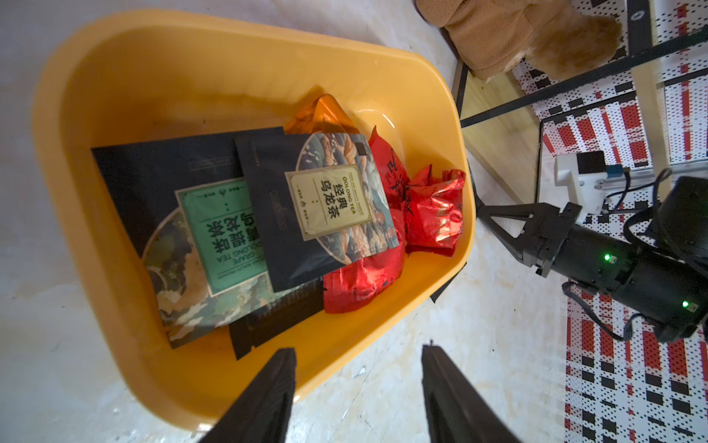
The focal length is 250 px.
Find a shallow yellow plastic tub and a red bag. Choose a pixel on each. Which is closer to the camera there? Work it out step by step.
Shallow yellow plastic tub: at (153, 74), depth ≈ 11.6 cm
Red bag: at (433, 196), depth ≈ 20.1 cm
Comparison: 11.6 < 20.1
Answer: shallow yellow plastic tub
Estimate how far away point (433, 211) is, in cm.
20.3
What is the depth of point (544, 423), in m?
0.47
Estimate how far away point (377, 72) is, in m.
0.18
